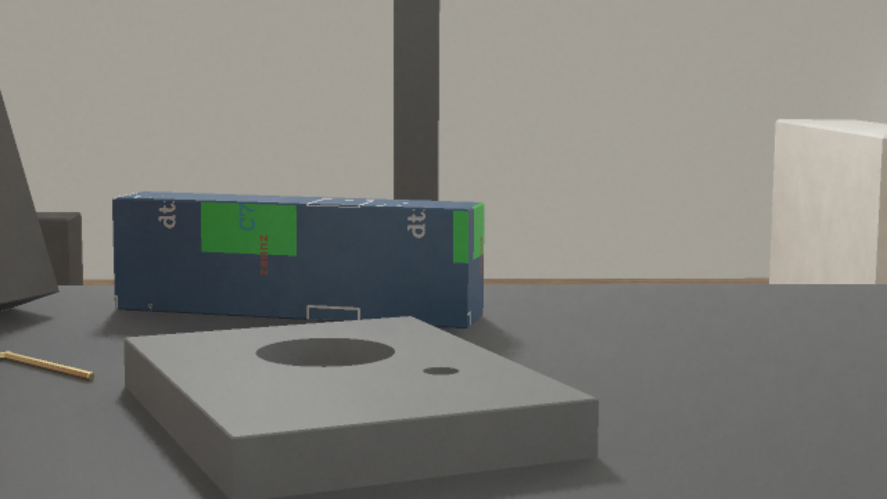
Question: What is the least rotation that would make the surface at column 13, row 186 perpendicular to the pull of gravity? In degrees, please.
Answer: Approximately 71°

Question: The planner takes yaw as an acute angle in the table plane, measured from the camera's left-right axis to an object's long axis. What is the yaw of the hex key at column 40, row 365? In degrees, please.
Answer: Approximately 40°

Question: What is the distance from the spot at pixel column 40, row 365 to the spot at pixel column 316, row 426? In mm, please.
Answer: Approximately 173 millimeters

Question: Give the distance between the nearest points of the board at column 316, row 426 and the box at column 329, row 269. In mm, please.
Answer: Approximately 64 millimeters

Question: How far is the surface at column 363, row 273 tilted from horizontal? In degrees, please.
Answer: Approximately 90°

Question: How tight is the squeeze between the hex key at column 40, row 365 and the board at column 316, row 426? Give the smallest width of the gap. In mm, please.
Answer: Approximately 14 millimeters

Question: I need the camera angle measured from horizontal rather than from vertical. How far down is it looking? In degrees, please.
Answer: Approximately 8°

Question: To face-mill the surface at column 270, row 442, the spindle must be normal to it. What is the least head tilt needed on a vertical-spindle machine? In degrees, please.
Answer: Approximately 89°

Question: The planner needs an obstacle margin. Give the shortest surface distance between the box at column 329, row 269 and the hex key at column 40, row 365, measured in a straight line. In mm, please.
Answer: Approximately 100 millimeters

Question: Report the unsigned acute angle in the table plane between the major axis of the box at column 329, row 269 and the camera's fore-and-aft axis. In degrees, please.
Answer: Approximately 76°

